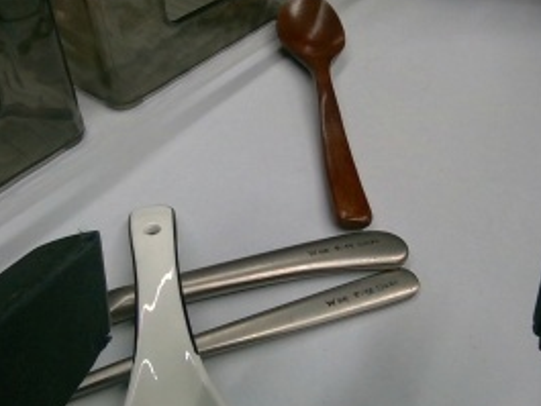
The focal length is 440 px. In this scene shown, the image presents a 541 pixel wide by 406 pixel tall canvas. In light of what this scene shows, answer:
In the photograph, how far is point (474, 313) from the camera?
161mm

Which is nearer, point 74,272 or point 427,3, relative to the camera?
point 74,272

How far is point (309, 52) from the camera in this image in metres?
0.254

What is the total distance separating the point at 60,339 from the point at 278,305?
9.5 cm

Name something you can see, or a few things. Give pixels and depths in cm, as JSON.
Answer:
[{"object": "white ceramic spoon", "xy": [164, 380], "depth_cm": 12.5}]

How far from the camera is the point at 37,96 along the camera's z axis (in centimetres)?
17.7

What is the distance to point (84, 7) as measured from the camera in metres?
0.186

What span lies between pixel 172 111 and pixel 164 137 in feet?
0.070

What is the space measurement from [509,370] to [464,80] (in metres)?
0.187

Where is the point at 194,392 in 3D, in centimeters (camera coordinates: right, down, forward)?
(-2.1, 5.4, 12.5)

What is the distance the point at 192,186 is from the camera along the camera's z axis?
0.194 metres

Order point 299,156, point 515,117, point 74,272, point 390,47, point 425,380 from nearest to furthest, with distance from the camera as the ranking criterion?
point 74,272, point 425,380, point 299,156, point 515,117, point 390,47

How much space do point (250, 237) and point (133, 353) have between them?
0.213 ft

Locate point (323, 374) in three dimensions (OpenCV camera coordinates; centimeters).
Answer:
(1.7, 5.6, 14.2)

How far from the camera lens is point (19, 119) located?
17.5 cm

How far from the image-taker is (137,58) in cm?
21.3

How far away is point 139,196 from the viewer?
0.188 meters

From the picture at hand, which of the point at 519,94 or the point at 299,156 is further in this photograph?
the point at 519,94
